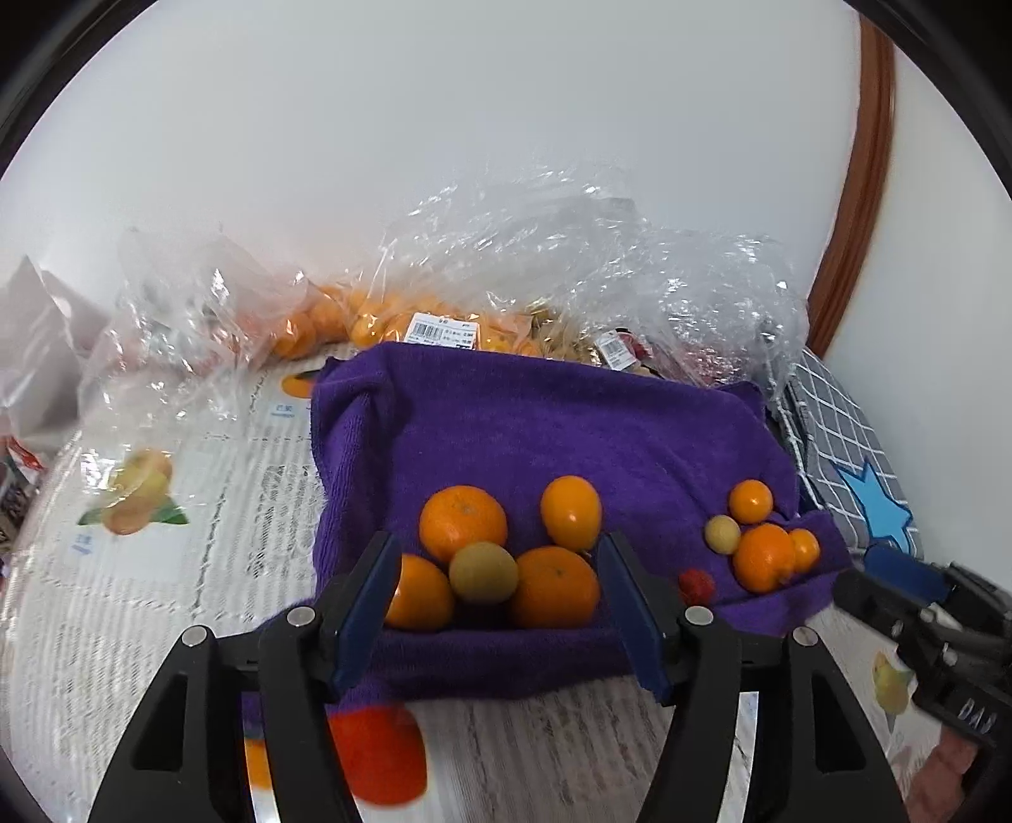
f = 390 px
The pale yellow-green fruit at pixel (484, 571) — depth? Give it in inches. I'd estimate 5.8 in.
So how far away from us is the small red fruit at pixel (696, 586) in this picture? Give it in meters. Depth: 0.174 m.
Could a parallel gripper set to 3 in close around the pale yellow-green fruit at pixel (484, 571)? Yes.
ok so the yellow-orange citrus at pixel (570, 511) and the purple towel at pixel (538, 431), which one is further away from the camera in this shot The purple towel is further.
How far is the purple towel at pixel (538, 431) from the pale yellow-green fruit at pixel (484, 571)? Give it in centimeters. Straight line: 14.3 cm.
